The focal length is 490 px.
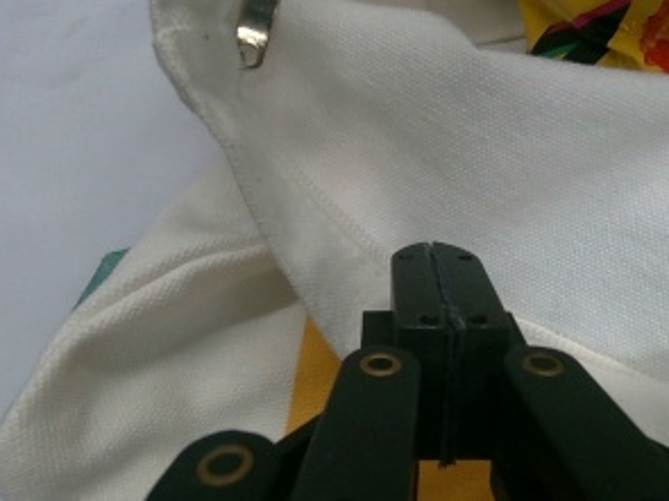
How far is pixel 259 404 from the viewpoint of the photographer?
0.370 feet

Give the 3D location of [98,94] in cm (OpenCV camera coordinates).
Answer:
(-7.9, -5.3, 17.4)

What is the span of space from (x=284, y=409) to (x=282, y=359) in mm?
12

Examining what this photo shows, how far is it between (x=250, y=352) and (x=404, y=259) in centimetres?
5.4

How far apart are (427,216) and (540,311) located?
1.36 inches

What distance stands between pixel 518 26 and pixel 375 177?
9.1 cm

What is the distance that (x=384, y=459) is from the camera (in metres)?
0.054

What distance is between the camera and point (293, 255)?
0.371ft

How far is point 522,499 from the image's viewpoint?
0.215ft

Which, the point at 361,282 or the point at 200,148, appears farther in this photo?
the point at 200,148

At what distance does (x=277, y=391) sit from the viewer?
110 millimetres

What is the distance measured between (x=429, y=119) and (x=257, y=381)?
0.077m

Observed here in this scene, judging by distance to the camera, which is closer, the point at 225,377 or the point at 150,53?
the point at 225,377

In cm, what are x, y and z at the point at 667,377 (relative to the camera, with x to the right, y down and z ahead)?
(7.3, 2.8, 10.1)

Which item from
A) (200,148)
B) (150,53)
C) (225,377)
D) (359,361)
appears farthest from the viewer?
(150,53)

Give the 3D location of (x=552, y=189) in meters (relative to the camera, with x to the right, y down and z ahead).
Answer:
(0.051, -0.014, 0.112)

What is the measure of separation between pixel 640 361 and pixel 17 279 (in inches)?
6.39

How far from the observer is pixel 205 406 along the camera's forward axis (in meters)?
0.119

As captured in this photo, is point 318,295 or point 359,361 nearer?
point 359,361

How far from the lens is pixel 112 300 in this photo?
0.103 metres

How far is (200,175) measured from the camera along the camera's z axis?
0.475ft

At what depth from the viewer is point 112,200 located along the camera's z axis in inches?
6.03

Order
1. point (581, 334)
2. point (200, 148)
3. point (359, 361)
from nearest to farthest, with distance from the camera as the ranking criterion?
1. point (359, 361)
2. point (581, 334)
3. point (200, 148)
